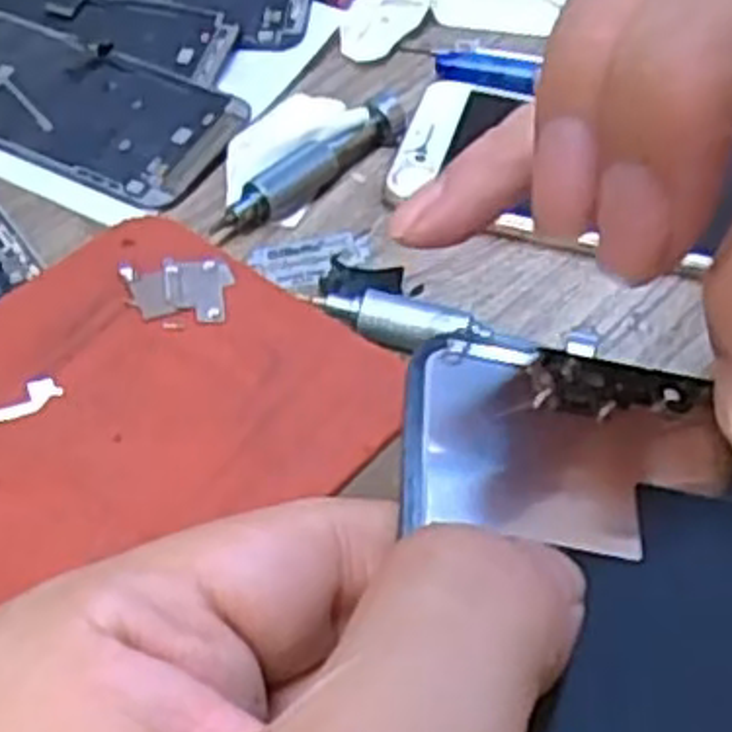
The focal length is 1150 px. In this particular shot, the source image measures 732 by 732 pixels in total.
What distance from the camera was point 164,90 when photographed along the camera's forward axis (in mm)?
448

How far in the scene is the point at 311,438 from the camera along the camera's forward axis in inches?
11.60

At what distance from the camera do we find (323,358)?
31.6 centimetres

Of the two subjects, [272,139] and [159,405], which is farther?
[272,139]

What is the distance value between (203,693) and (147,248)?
223mm

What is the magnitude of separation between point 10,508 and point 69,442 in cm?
2.4

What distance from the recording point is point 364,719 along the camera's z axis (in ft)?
0.373

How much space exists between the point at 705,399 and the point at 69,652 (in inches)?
4.58

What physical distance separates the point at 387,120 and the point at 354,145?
0.79 inches

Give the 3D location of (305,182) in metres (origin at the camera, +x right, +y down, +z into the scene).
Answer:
(-0.022, -0.066, 0.415)

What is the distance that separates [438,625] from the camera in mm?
125

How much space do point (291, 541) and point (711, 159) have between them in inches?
2.85

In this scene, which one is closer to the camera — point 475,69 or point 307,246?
point 307,246

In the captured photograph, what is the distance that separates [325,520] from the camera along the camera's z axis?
6.43 inches

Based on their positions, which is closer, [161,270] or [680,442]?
[680,442]

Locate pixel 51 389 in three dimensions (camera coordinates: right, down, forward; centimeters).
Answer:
(-8.4, 0.6, 29.9)

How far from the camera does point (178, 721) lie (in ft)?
0.418

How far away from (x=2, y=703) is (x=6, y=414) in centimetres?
17.7

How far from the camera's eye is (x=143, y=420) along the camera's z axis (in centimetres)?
29.6

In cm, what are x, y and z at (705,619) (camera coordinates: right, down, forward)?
(4.8, 3.6, 17.1)

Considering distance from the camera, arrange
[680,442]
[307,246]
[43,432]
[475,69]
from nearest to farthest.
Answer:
[680,442] < [43,432] < [307,246] < [475,69]

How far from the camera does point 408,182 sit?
419 mm

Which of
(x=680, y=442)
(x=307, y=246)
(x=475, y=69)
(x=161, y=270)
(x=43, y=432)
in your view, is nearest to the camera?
(x=680, y=442)
